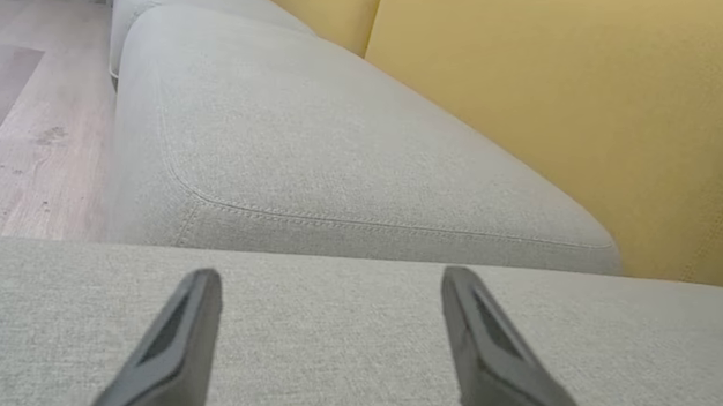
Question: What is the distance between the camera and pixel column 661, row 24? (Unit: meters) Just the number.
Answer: 0.761

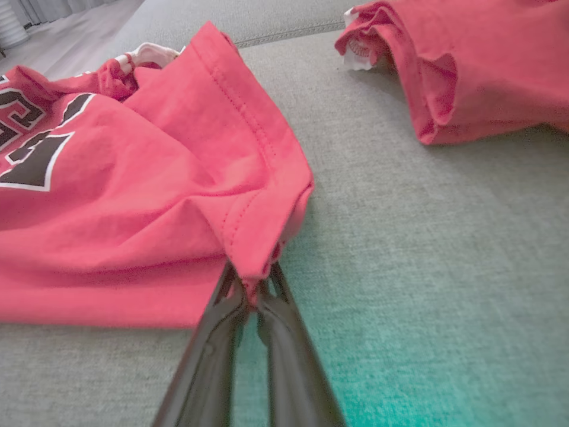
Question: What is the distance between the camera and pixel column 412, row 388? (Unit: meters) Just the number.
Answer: 0.086

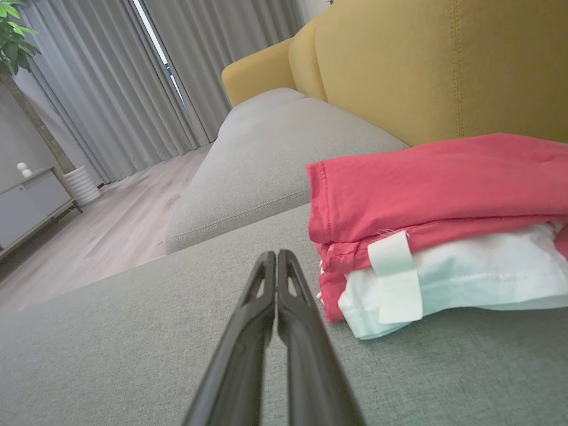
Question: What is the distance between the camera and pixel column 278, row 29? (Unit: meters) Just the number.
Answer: 3.208

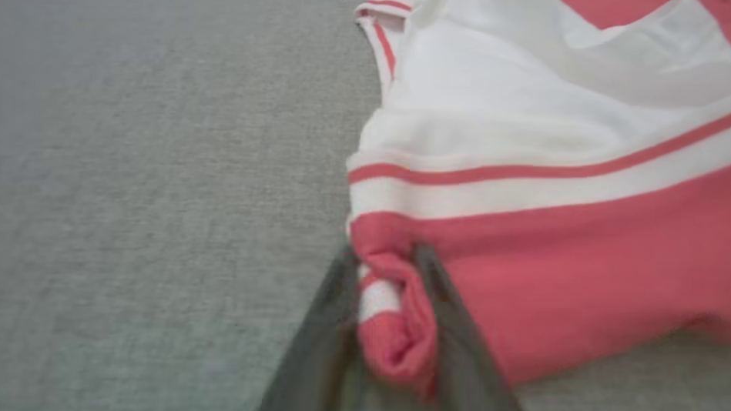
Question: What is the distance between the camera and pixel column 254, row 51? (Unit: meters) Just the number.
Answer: 0.168

